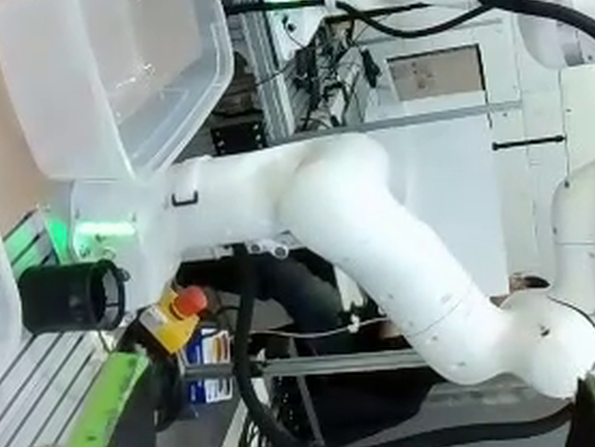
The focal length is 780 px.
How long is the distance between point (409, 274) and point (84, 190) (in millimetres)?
419

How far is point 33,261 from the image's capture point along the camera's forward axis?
895 mm

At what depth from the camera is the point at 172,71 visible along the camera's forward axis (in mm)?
974

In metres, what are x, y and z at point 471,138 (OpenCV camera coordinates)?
(0.509, -0.247, 2.235)

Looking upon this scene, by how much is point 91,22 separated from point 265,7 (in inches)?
40.72

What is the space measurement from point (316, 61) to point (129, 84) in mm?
1412

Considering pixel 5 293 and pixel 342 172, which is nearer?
pixel 5 293

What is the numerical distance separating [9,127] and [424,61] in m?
2.207

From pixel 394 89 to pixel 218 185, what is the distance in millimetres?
1874

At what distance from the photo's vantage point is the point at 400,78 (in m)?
2.698

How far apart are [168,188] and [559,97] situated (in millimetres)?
2808

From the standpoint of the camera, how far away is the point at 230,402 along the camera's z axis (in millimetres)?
1234

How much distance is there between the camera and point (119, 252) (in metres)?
0.964

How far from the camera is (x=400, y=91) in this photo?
2695 mm

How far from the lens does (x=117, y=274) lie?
2.995 ft

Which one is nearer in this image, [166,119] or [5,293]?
[5,293]

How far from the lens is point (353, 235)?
2.845 feet

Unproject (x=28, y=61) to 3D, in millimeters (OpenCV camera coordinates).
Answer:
(-225, -134, 616)

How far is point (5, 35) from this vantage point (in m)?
0.616

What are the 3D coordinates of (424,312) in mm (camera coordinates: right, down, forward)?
(147, 105, 897)
